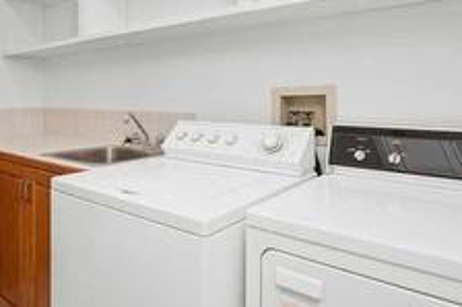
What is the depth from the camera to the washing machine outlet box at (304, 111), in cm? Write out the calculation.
Edge pixels: (272, 115), (336, 115)
Real size across the line of sight: about 26.5 cm
Size in the image = 336 - 272 = 64 px
Focal length: about 380 px
Distance from the camera = focal length * real size / size in the image = 380 * 26.5 / 64 = 157.3 cm
